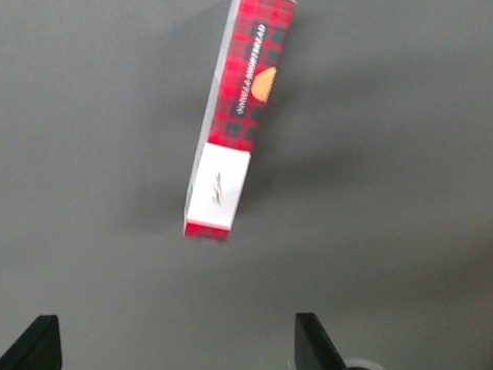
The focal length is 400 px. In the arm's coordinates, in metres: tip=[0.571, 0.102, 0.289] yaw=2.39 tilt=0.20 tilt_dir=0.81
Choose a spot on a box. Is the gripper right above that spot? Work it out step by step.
Box: at (259, 15)
Spot straight below the gripper: (191, 141)
Offset right in the picture ≈ 0.056 m
Offset up in the picture ≈ 0.120 m
Picture right, in the arm's axes = (cos(yaw), sin(yaw)) = (cos(2.39), sin(2.39)) = (-0.731, 0.683)
Picture up, in the arm's axes = (-sin(yaw), cos(yaw)) = (-0.683, -0.731)
Move = offset right · picture right + offset up · picture up = 0.056 · (-0.731, 0.683) + 0.120 · (-0.683, -0.731) = (-0.123, -0.049) m
Goal = tip + move = (0.571, 0.102) + (-0.123, -0.049) = (0.448, 0.053) m
Length of the move = √((-0.123)² + (-0.049)²) = 0.132 m
Lined up (within 0.02 m)? 0.132 ≥ 0.02, so no
